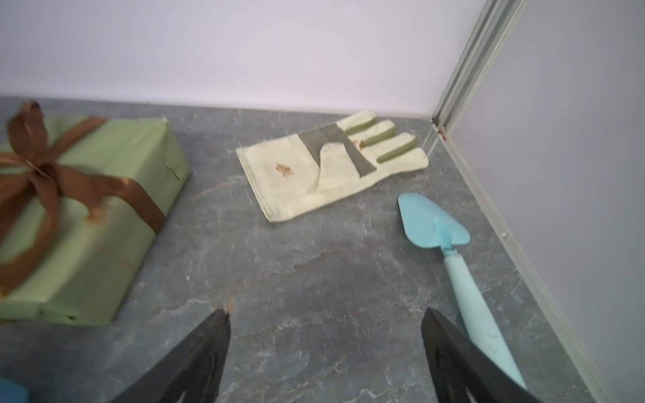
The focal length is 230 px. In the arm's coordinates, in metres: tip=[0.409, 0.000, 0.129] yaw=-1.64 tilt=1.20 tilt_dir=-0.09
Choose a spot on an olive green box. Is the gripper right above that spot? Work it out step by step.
Olive green box: pixel (75, 290)
Where the gripper would land: (314, 368)
Error right in the picture ≈ -0.163 m
Error up in the picture ≈ 0.030 m
Picture right, in the arm's axes = (cos(yaw), sin(yaw)) = (cos(-1.64), sin(-1.64)) = (-0.069, -0.998)
Picture up, in the arm's axes = (-sin(yaw), cos(yaw)) = (0.998, -0.069)
Move = error right × picture right + error up × picture up = -0.163 × (-0.069, -0.998) + 0.030 × (0.998, -0.069) = (0.041, 0.161) m
Goal = tip + move = (0.409, 0.000) + (0.041, 0.161) = (0.450, 0.161) m
Distance to move = √(0.041² + 0.161²) = 0.166 m
Lined up (within 0.02 m)? 0.166 ≥ 0.02, so no
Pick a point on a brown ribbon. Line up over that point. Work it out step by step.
Brown ribbon: pixel (59, 185)
Where the gripper would land: (314, 368)
Error right in the picture ≈ -0.204 m
Error up in the picture ≈ 0.094 m
Picture right, in the arm's axes = (cos(yaw), sin(yaw)) = (cos(-1.64), sin(-1.64)) = (-0.069, -0.998)
Picture up, in the arm's axes = (-sin(yaw), cos(yaw)) = (0.998, -0.069)
Move = error right × picture right + error up × picture up = -0.204 × (-0.069, -0.998) + 0.094 × (0.998, -0.069) = (0.108, 0.197) m
Goal = tip + move = (0.409, 0.000) + (0.108, 0.197) = (0.517, 0.197) m
Distance to move = √(0.108² + 0.197²) = 0.225 m
Already lined up (within 0.02 m)? 0.225 ≥ 0.02, so no
